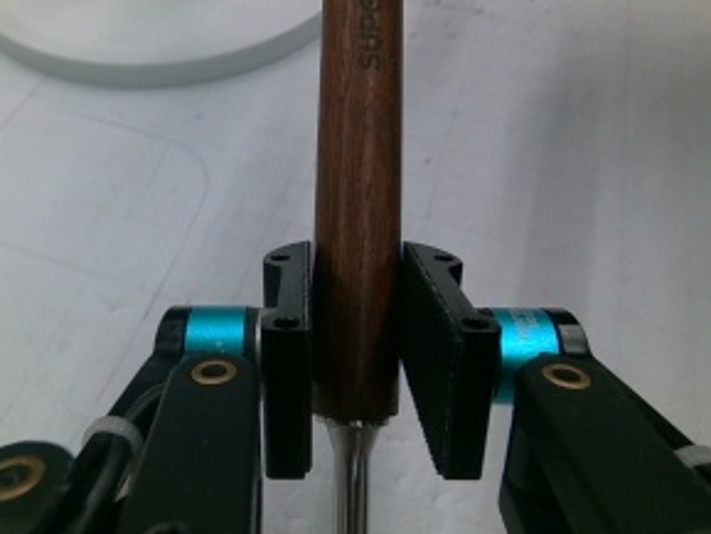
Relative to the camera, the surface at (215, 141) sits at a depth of 21.7 cm.
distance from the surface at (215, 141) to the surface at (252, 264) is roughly 6.3 cm
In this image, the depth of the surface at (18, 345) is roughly 16.4 cm.
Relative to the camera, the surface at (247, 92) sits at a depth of 23.3 cm.
